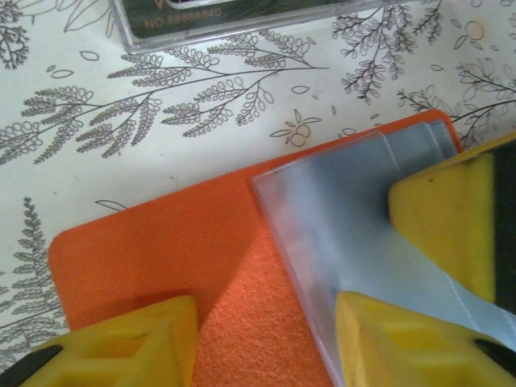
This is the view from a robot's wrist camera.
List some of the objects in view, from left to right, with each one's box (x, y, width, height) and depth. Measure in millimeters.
orange felt mat: [49, 133, 315, 254]; 98 mm
clear plastic case: [110, 0, 293, 53]; 98 mm
clear plastic case: [254, 121, 262, 266]; 107 mm
yellow and black object: [389, 133, 127, 180]; 74 mm

